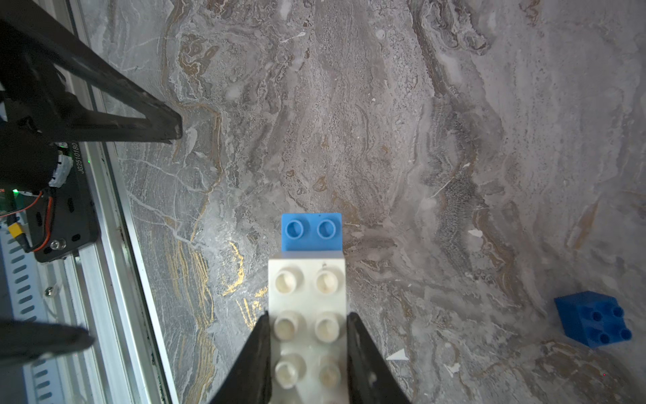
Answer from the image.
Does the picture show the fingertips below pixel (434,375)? no
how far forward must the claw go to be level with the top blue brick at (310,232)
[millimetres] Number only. 28
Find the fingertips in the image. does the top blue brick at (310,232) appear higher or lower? higher
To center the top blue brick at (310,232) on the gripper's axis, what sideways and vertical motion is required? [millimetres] 1 left, 27 up
